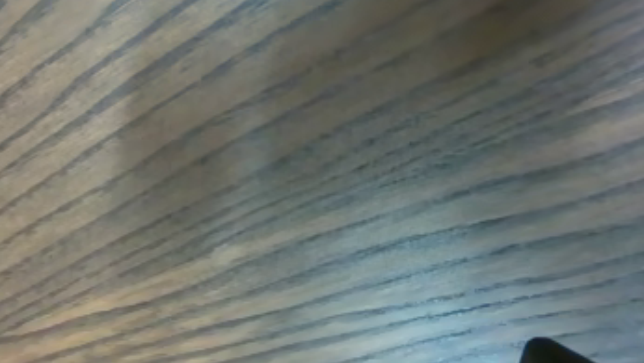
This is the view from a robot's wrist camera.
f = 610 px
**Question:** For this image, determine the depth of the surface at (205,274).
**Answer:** Roughly 0.170 meters.

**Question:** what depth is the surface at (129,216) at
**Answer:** Roughly 0.165 meters.

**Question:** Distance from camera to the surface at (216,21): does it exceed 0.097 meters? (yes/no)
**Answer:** Yes.

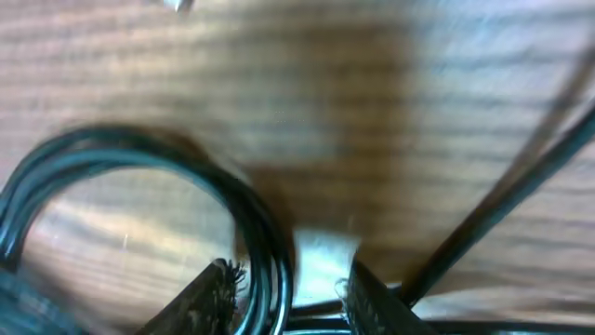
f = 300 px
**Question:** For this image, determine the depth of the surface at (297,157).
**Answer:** Roughly 0.088 meters.

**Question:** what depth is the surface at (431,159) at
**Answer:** Roughly 0.080 meters.

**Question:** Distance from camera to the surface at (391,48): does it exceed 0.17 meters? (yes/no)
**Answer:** No.

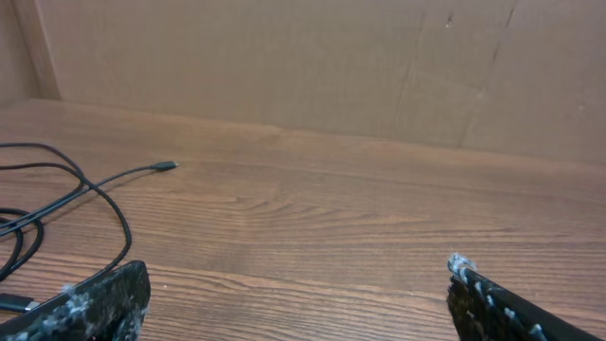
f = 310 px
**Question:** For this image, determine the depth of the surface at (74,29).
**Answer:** Roughly 0.549 meters.

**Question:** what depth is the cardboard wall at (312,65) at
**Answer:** Roughly 0.559 meters.

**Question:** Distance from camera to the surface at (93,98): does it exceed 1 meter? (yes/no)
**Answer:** No.

